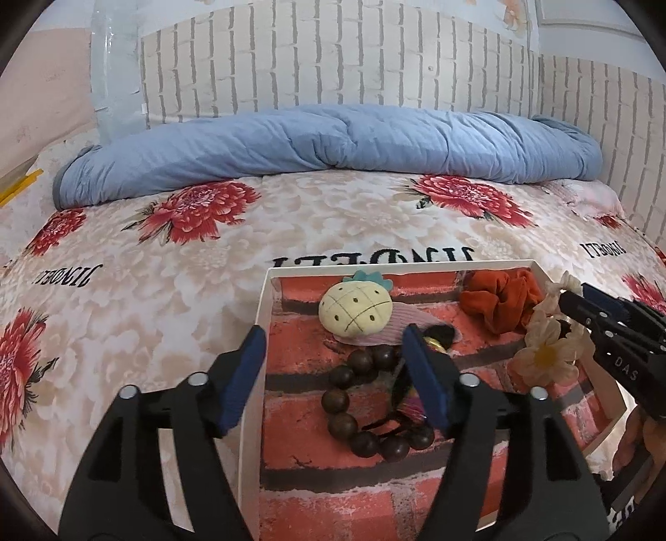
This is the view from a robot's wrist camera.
I'm about to grab the pineapple plush clip at (x=357, y=307). How wide is it, in centimetres? Digits only.
5.9
Tell me the distance from the viewpoint to the floral fleece blanket at (x=130, y=290). In centimetres, please. Digits only.
25.5
Can you measure the pineapple plush clip at (x=357, y=307) to the floral fleece blanket at (x=130, y=290), in centimetres? Digits only.
28.6
What's the z-distance of the pineapple plush clip at (x=357, y=307) from the camera, in centimetres? Digits only.
19.3
